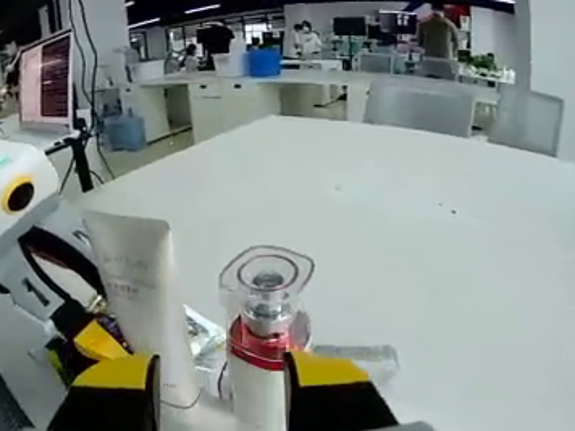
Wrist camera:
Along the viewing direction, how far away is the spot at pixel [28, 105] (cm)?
Approximately 67.4 cm
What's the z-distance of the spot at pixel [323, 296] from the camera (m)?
Approximately 0.377 m
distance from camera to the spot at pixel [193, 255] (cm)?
Approximately 44.8 cm
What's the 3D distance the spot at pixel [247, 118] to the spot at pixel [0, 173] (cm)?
Approximately 279.4 cm
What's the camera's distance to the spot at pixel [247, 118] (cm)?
Approximately 281.4 cm
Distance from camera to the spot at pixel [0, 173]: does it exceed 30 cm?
No
